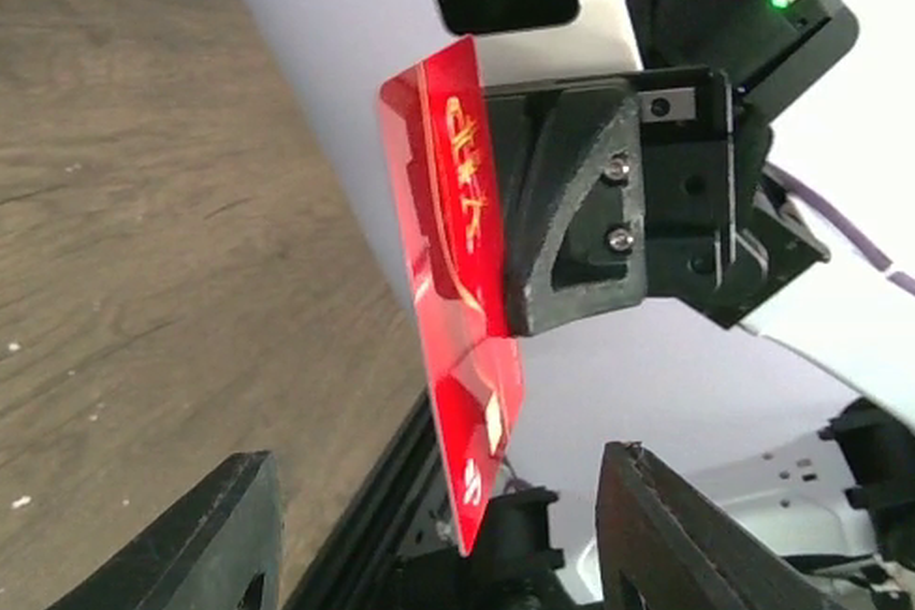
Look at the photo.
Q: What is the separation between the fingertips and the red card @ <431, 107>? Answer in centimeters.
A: 5.6 cm.
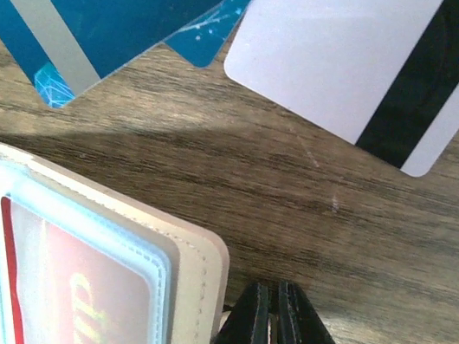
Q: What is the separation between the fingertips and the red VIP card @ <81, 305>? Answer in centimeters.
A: 5.1 cm.
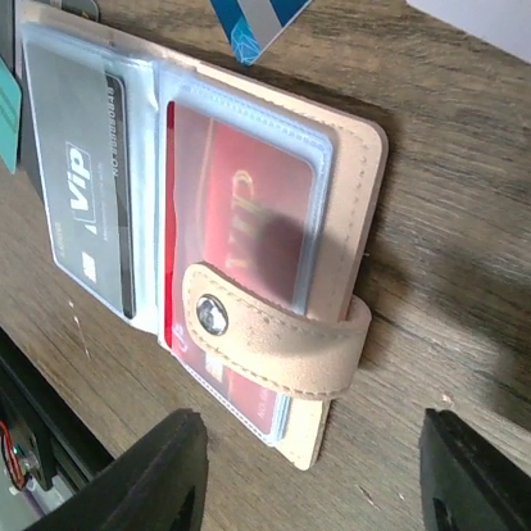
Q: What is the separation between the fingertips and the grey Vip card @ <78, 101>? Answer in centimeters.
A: 12.5 cm.
